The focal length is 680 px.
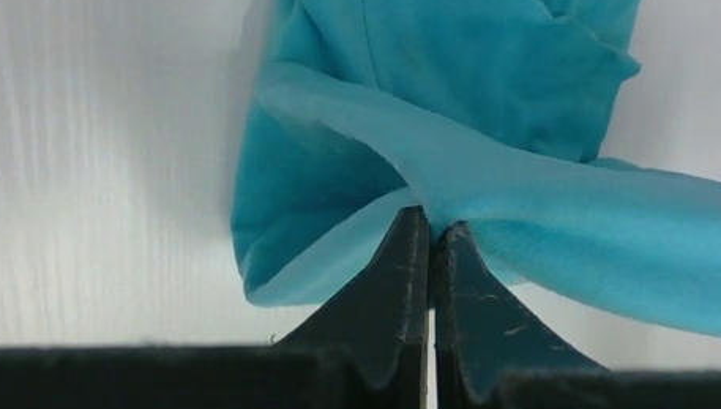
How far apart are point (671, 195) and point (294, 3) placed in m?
0.185

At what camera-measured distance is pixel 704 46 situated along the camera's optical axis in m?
0.414

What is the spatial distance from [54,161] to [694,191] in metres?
0.232

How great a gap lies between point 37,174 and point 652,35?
335mm

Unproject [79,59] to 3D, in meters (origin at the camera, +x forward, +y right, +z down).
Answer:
(0.269, -0.107, -0.056)

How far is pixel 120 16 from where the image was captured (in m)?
0.270

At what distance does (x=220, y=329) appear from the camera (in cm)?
32.7

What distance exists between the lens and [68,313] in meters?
0.296

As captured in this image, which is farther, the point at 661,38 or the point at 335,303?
the point at 661,38

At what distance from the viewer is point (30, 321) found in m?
0.291

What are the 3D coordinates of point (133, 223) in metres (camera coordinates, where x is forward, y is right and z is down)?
(0.296, -0.094, 0.007)

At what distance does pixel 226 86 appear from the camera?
0.967ft

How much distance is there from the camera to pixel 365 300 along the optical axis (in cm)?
9.6

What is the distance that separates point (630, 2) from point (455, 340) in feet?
1.129

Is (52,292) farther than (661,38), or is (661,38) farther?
(661,38)

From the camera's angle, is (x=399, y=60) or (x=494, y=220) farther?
(x=399, y=60)

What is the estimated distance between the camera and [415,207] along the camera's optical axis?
0.143 metres

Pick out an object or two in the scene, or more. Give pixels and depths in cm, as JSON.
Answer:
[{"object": "turquoise-blue t-shirt", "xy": [459, 0], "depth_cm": 32.6}]
